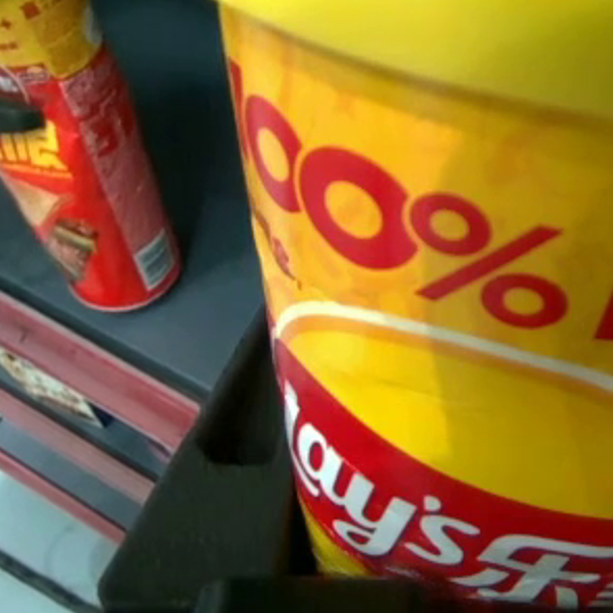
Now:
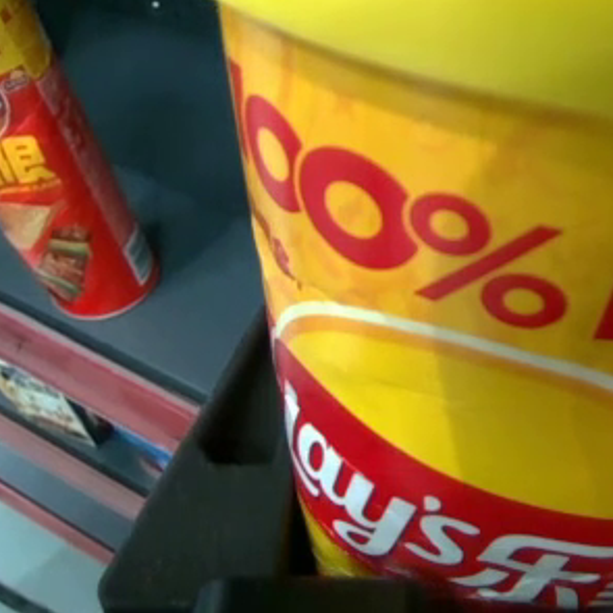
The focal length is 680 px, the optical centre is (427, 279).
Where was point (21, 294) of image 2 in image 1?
[30, 285]
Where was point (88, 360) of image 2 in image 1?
[95, 355]
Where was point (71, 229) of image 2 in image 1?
[77, 222]
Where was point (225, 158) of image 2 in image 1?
hidden
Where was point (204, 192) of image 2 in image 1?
[214, 178]
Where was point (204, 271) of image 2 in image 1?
[214, 262]
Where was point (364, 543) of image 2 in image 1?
on the gripper
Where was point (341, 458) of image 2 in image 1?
on the gripper
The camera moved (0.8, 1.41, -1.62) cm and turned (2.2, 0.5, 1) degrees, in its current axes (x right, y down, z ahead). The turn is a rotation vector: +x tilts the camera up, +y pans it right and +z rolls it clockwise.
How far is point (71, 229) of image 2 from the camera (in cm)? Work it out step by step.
Match in image 1: (77, 222)
Lens distortion: small
Without the rotation = (77, 222) rotated by (-2.2, -0.5, -1) degrees = (70, 254)
Disparity in y = 254 - 229 = 25 px
Pixels from centre = 254 - 279 = -25 px
Depth = (focal length * move down - pixels from centre * move ahead) / disparity = (680 * 1.41 - (-25) * (-1.62)) / 25 = (958.8 - 40.5) / 25 = 918.3 / 25 = 36.7 cm
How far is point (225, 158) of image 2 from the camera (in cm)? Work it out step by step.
Match in image 1: hidden, so can't triangulate
Depth ≈ 53.9 cm
